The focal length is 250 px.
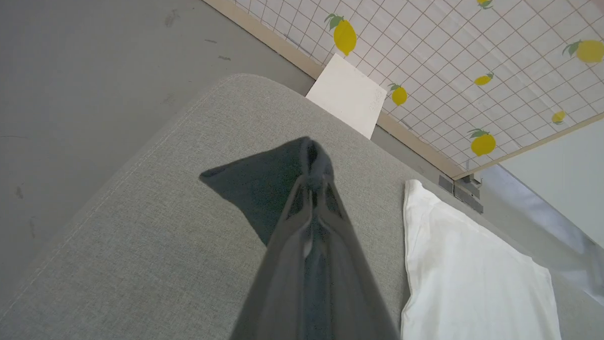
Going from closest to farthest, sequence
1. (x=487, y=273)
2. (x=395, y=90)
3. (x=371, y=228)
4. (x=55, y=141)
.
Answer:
(x=371, y=228), (x=487, y=273), (x=55, y=141), (x=395, y=90)

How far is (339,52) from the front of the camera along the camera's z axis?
805 mm

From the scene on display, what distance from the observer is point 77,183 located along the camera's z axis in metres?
0.54

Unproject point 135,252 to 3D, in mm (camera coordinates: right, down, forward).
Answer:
(-153, 76, 225)

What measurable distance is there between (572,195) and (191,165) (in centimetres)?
155.0

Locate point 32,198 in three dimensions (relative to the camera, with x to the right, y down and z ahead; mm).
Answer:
(-567, 60, 497)

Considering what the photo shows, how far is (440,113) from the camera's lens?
32.27 inches

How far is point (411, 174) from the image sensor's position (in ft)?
1.36

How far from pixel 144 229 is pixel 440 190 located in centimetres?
44.2

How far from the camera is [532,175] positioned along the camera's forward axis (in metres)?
1.05

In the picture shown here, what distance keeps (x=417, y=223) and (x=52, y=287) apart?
1.328 feet

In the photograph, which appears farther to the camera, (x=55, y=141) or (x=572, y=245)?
(x=572, y=245)

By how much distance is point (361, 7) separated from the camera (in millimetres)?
674

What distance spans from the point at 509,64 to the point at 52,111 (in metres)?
1.18

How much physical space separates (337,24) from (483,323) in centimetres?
78.8

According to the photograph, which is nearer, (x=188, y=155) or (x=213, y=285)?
(x=213, y=285)

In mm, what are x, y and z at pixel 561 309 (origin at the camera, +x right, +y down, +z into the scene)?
(481, 260, 424)

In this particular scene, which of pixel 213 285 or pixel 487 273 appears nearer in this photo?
pixel 213 285

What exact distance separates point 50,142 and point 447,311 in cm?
85.1

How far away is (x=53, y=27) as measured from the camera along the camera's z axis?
2.172 ft

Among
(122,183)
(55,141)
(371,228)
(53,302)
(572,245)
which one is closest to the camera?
(53,302)

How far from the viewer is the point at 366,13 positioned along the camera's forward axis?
681mm

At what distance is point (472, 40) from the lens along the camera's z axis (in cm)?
62.3
